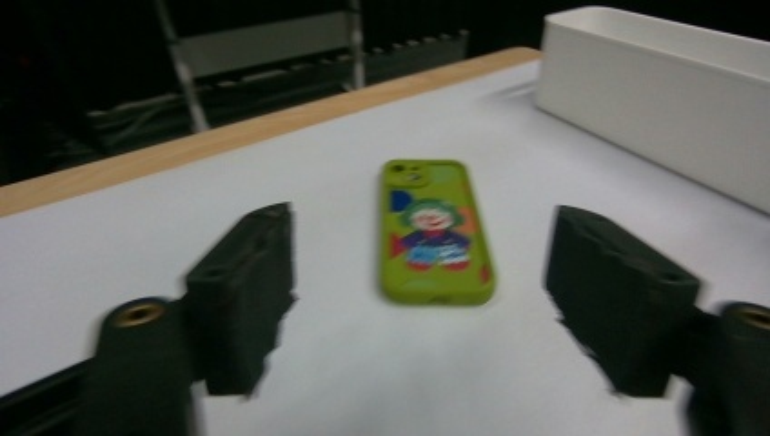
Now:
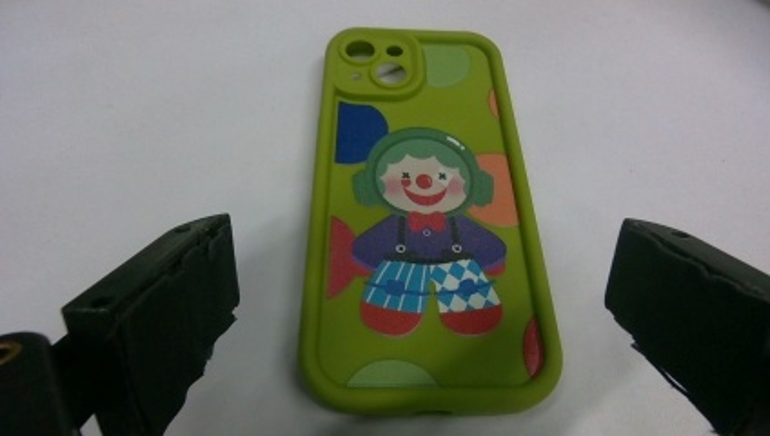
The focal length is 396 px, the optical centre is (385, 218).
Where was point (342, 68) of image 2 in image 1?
[390, 176]
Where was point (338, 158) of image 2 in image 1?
[391, 210]
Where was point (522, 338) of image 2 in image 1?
[479, 272]
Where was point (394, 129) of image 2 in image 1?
[416, 199]
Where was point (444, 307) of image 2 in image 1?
[443, 262]
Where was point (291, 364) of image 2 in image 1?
[373, 290]
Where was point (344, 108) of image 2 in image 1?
[392, 191]
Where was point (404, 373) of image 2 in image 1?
[425, 284]
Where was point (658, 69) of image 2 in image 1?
[555, 173]
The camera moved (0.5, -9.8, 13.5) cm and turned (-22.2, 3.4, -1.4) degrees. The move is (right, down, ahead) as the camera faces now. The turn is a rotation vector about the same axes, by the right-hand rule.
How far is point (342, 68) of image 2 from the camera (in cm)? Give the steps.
Same point in image 1: (390, 176)
Lens distortion: small
Corrected for the turn = (390, 176) rotated by (22.2, -3.4, 1.4) degrees = (369, 5)
Disparity in y = 5 - 68 = -63 px
Pixels from centre = 5 - 218 = -213 px
Depth = (focal length * move down - pixels from centre * move ahead) / disparity = (396 * (-9.8) - (-213) * 13.5) / (-63) = (-3880.8 - (-2875.5)) / (-63) = -1005.3 / (-63) = 16.0 cm
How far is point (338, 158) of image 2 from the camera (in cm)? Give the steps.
Same point in image 1: (391, 210)
Lens distortion: small
Corrected for the turn = (391, 210) rotated by (22.2, -3.4, 1.4) degrees = (369, 47)
Disparity in y = 47 - 158 = -111 px
Pixels from centre = 47 - 218 = -171 px
Depth = (focal length * move down - pixels from centre * move ahead) / disparity = (396 * (-9.8) - (-171) * 13.5) / (-111) = (-3880.8 - (-2308.5)) / (-111) = -1572.3 / (-111) = 14.2 cm
